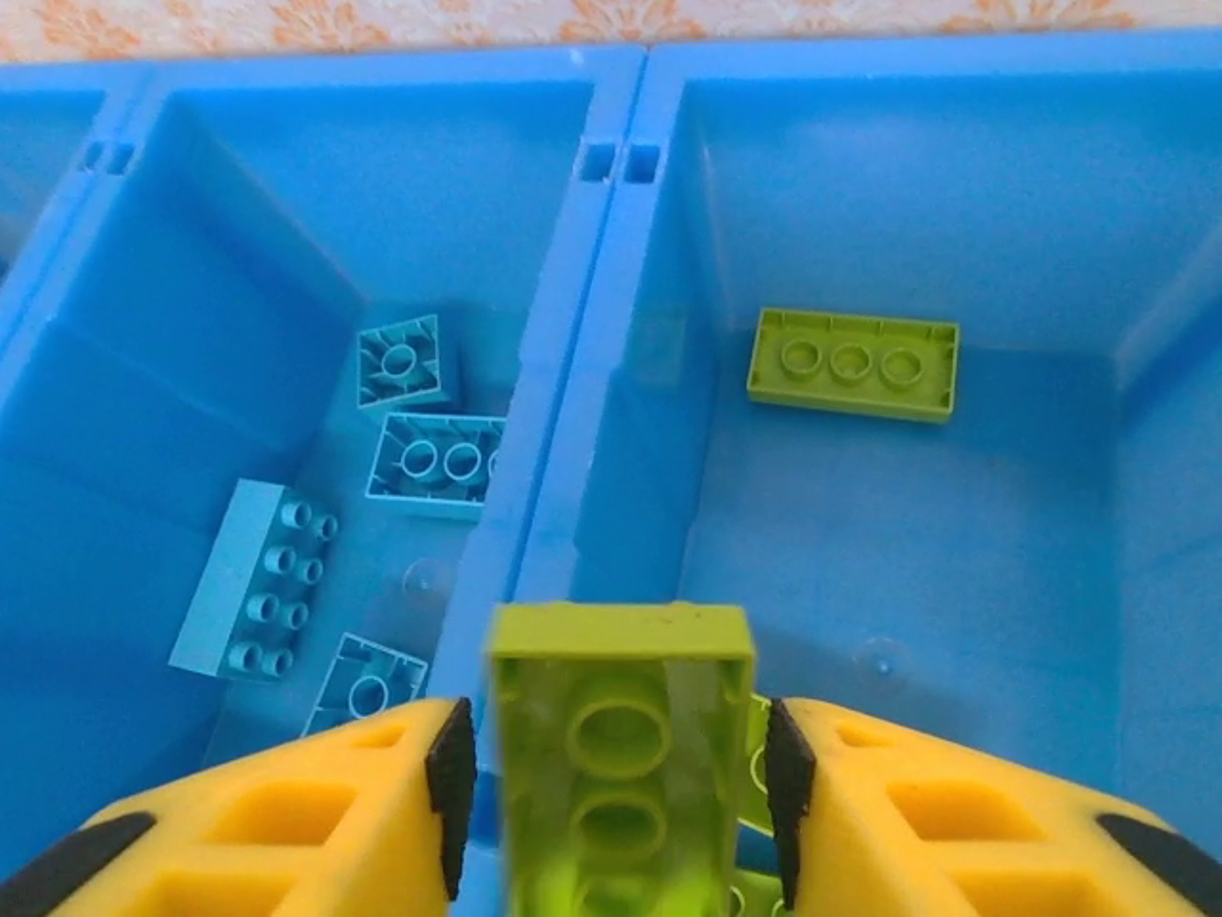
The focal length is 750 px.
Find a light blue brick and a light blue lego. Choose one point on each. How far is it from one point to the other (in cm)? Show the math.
Light blue brick: pixel (409, 358), depth: about 27.3 cm
Light blue lego: pixel (249, 612), depth: about 23.9 cm
Offset in the image plane: about 9.6 cm
Depth offset = 27.3 - 23.9 = 3.4 cm
Straight-line distance = sqrt(offset in the image plane^2 + depth offset^2) = sqrt(9.6^2 + 3.4^2) = 10.2 cm
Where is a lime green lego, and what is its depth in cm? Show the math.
Location: (854, 363)
Edges: (753, 356), (955, 373)
Apparent size = sqrt((955 - 753)^2 + (373 - 356)^2) = 203 px
Physical size: about 6.4 cm
Distance = focal length * physical size / apparent size = 750 * 6.4 / 203 = 23.6 cm
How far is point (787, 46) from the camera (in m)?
0.172
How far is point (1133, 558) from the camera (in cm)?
20.9
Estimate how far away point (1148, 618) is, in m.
0.196
